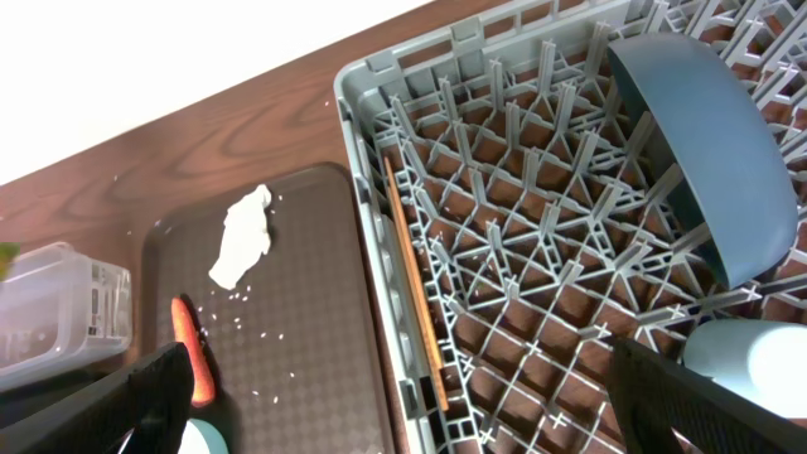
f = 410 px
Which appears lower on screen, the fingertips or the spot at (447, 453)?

the spot at (447, 453)

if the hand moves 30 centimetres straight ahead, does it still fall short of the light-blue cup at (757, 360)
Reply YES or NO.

NO

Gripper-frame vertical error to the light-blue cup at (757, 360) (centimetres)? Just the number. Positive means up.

-12.2

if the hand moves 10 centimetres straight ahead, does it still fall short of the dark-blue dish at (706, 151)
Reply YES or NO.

YES

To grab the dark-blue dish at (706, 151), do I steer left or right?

right

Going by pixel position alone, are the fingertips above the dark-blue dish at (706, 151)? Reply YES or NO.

NO

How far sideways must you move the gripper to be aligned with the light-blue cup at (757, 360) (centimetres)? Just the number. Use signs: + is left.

-23.6

